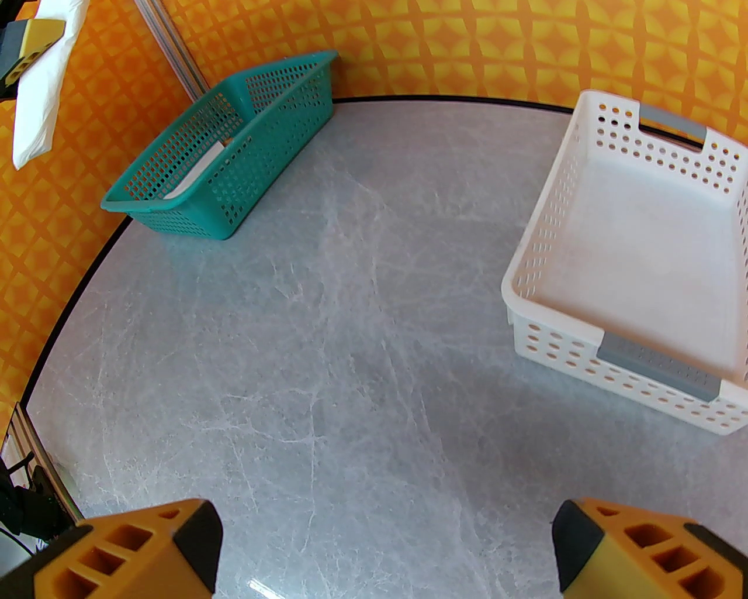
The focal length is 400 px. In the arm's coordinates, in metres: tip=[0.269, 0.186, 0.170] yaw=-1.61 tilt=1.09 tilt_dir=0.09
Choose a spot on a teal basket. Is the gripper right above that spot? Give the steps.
Teal basket: pixel (234, 158)
Going straight down, the gripper lands at: (445, 539)
Offset right in the image ≈ -0.187 m
Offset up in the image ≈ 0.362 m
Image right, in the arm's axes = (cos(yaw), sin(yaw)) = (cos(-1.61), sin(-1.61)) = (-0.039, -0.999)
Image up, in the arm's axes = (-sin(yaw), cos(yaw)) = (0.999, -0.039)
Move = offset right × image right + offset up × image up = -0.187 × (-0.039, -0.999) + 0.362 × (0.999, -0.039) = (0.369, 0.173) m
Target = tip + move = (0.269, 0.186) + (0.369, 0.173) = (0.638, 0.359) m
Length of the move = √(0.369² + 0.173²) = 0.408 m
Lined up (within 0.02 m)? 0.408 ≥ 0.02, so no
